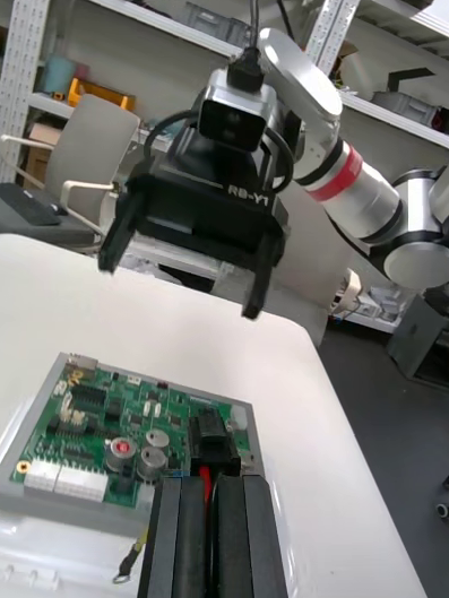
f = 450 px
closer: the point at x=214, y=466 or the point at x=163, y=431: The point at x=214, y=466.
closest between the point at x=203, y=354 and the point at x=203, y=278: The point at x=203, y=354.
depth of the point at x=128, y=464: 31 centimeters.
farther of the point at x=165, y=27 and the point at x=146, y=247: The point at x=146, y=247.
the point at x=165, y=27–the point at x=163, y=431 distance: 224 centimeters.
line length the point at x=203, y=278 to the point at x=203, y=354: 191 centimeters.
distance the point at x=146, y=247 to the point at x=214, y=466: 248 centimeters.
